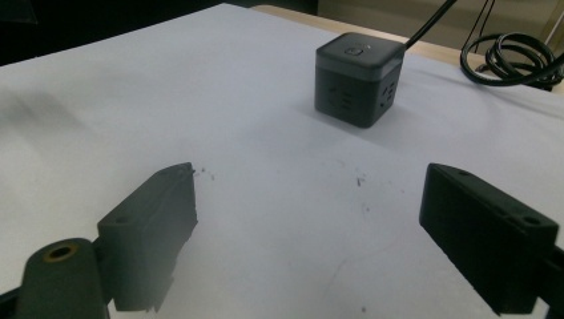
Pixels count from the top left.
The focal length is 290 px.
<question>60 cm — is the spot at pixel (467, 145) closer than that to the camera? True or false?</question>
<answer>True</answer>
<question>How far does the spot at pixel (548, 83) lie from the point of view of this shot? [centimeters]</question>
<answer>30.1</answer>
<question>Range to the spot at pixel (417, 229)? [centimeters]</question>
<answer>17.5</answer>
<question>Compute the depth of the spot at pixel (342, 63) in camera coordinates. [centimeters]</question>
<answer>22.6</answer>
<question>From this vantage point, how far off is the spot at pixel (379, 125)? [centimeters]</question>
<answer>25.3</answer>
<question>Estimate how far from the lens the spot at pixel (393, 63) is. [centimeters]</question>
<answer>22.8</answer>
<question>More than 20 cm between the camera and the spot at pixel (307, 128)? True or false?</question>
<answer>True</answer>
